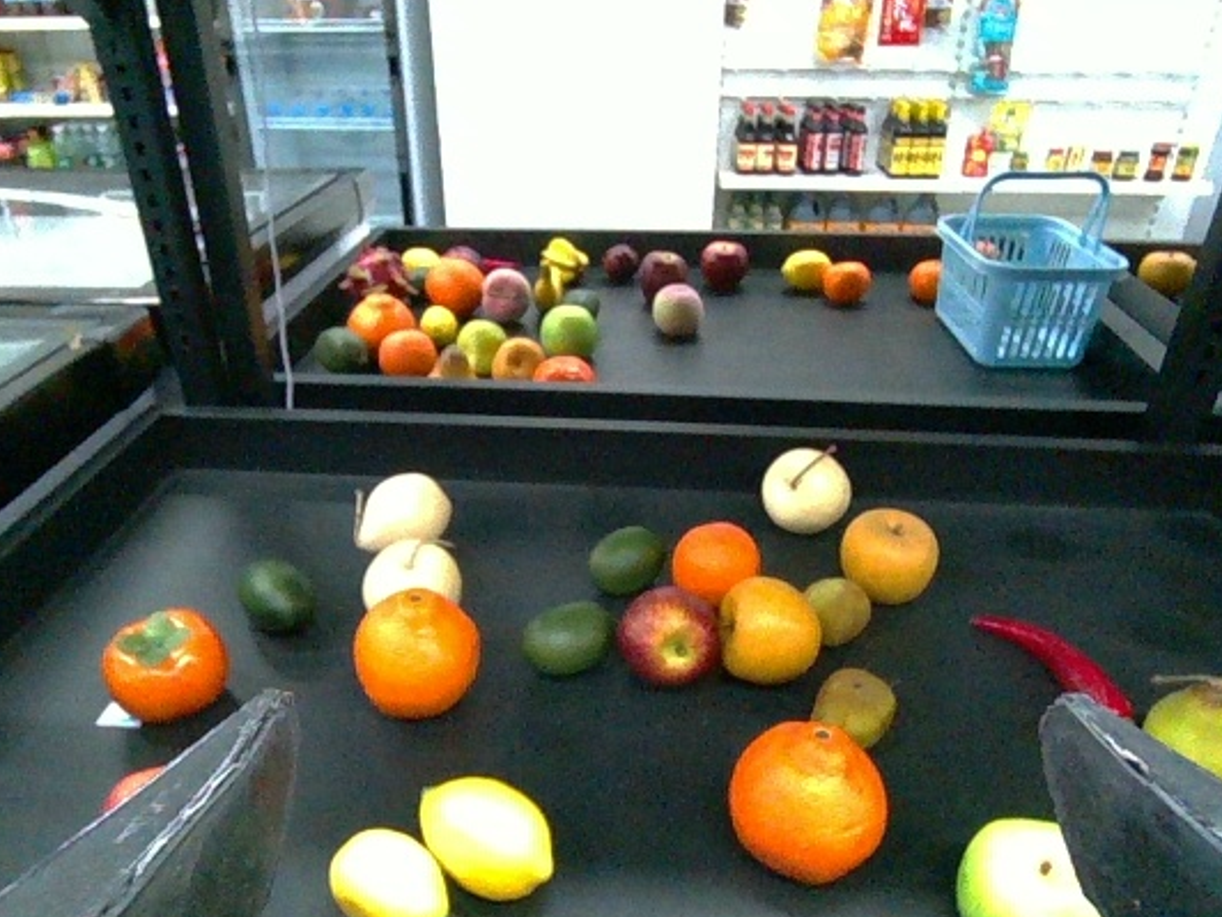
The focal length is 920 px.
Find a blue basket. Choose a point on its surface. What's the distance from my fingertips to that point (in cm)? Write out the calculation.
Where the fingertips would meet: at (660, 727), depth ≈ 10.0 cm
Blue basket: at (1027, 288), depth ≈ 132.6 cm
Forward = object depth − fingertip depth = 132.6 − 10.0 = 122.6 cm
Right of the fingertips ≈ 63.3 cm
Down from the fingertips ≈ -36.2 cm
Distance = √(forward² + right² + down²) = √(122.6² + 63.3² + (-36.2)²) = 142.6 cm
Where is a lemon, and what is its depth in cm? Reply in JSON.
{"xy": [490, 835], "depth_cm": 56.5}
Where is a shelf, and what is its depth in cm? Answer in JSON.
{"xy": [625, 752], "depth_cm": 68.3}
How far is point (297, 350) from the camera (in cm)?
138.6
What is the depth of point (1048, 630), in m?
0.809
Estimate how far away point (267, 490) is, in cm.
102.8
